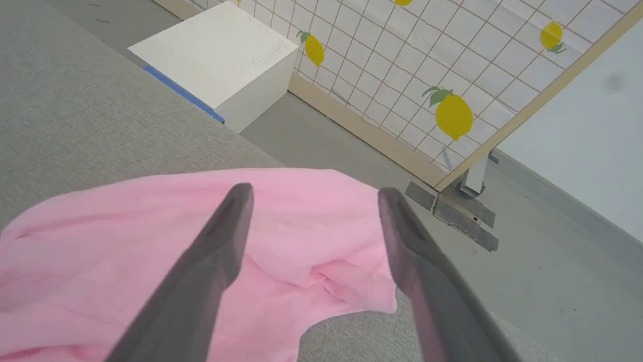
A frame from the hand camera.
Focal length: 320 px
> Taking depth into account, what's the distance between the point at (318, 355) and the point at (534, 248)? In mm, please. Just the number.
825
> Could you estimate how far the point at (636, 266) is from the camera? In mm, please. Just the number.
891
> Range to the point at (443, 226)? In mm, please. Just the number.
788
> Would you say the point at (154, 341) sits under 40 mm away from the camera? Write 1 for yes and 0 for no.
0
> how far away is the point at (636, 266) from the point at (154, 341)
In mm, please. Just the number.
1233
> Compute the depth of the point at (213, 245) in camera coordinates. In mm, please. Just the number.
79
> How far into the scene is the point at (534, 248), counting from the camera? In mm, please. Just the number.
836
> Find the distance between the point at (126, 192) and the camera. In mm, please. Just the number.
185
